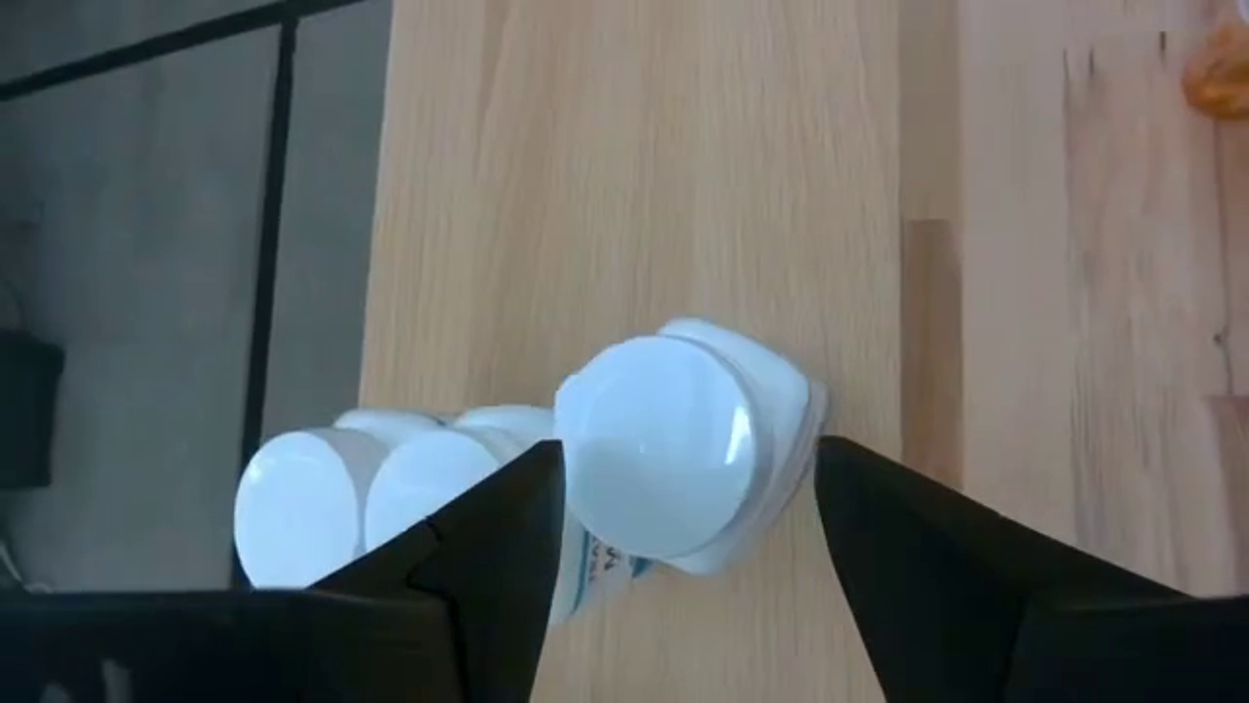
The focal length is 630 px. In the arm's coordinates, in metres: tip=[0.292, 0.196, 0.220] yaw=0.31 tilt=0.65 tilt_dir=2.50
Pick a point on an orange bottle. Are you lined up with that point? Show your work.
Orange bottle: at (1216, 71)
Where the gripper would land if lowered vertically: (717, 469)
Error right in the image: about 0.165 m
Error up in the image: about 0.168 m
Image right, in the arm's axes = (cos(yaw), sin(yaw)) = (cos(0.31), sin(0.31)) = (0.952, 0.305)
Image up, in the arm's axes = (-sin(yaw), cos(yaw)) = (-0.305, 0.952)
Move = error right * image right + error up * image up = 0.165 * (0.952, 0.305) + 0.168 * (-0.305, 0.952) = (0.106, 0.210) m
Goal = tip + move = (0.292, 0.196) + (0.106, 0.210) = (0.398, 0.406) m
Length of the move = sqrt(0.106^2 + 0.210^2) = 0.235 m
Lined up (within 0.02 m)? 0.235 >= 0.02, so no
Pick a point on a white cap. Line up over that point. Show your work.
White cap: at (309, 471)
Where the gripper would land if lowered vertically: (717, 469)
Error right in the image: about -0.089 m
Error up in the image: about -0.001 m
Image right, in the arm's axes = (cos(yaw), sin(yaw)) = (cos(0.31), sin(0.31)) = (0.952, 0.305)
Image up, in the arm's axes = (-sin(yaw), cos(yaw)) = (-0.305, 0.952)
Move = error right * image right + error up * image up = -0.089 * (0.952, 0.305) + (-0.001) * (-0.305, 0.952) = (-0.084, -0.028) m
Goal = tip + move = (0.292, 0.196) + (-0.084, -0.028) = (0.208, 0.168) m
Length of the move = sqrt((-0.084)^2 + (-0.028)^2) = 0.089 m
Lined up before the move (within 0.02 m)? 0.089 >= 0.02, so no
